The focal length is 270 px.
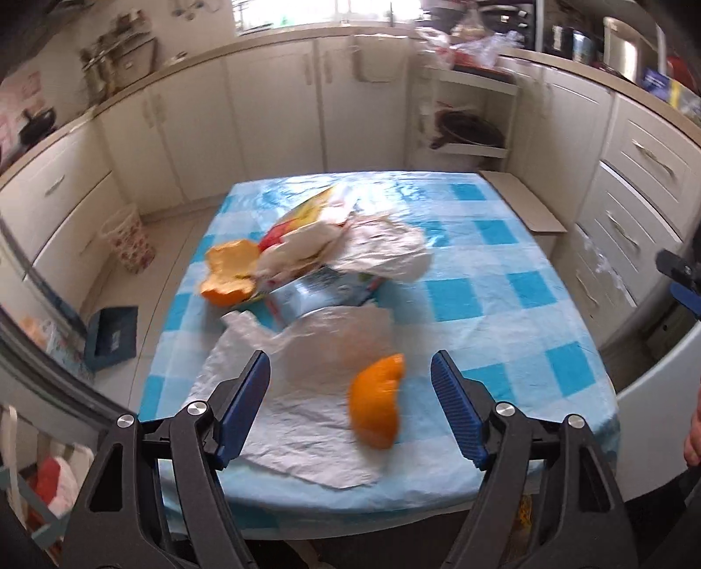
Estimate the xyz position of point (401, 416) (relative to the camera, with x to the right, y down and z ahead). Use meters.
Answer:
(0.043, 0.108, 0.199)

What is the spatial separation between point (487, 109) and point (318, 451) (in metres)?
1.304

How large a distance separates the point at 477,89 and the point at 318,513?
134.0 cm

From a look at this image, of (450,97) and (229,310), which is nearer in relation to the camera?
(229,310)

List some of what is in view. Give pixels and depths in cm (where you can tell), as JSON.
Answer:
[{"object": "patterned bin", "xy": [127, 241], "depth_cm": 83.6}, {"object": "dark dustpan", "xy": [112, 337]}, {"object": "clear plastic sheet", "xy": [302, 385]}, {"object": "orange peel", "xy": [377, 403], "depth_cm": 17.5}, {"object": "blue checked table", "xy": [504, 307], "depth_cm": 26.6}, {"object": "blue carton", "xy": [320, 293], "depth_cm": 23.7}]

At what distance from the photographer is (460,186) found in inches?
17.29

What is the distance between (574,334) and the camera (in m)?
0.226

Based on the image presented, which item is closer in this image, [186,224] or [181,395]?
[181,395]

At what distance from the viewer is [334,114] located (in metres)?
0.937

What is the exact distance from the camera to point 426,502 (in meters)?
0.146

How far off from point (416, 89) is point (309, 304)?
3.439ft

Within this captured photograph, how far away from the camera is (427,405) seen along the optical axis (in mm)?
203

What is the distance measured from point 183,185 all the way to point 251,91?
1.888 feet

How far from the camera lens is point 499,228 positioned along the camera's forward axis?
0.359 metres

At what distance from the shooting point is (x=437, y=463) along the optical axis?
16.7 centimetres

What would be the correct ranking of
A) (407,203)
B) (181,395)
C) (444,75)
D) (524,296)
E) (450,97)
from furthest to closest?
1. (450,97)
2. (444,75)
3. (407,203)
4. (524,296)
5. (181,395)

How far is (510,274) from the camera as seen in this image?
297 mm

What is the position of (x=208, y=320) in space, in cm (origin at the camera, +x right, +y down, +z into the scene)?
(-15.5, 4.0, 26.7)
